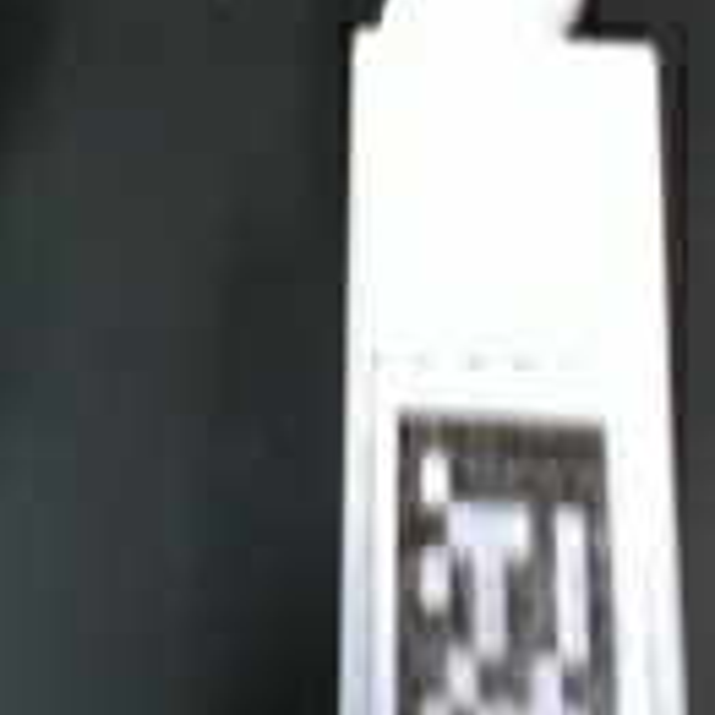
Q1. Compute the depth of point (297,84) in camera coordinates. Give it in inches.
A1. about 4.6 inches

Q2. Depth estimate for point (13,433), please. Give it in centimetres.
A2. about 10.8 centimetres

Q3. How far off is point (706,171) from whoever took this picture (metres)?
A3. about 0.116 metres

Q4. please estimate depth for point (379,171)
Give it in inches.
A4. about 3.3 inches

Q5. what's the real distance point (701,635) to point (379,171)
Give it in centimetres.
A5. about 5.4 centimetres

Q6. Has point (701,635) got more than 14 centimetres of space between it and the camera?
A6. nope

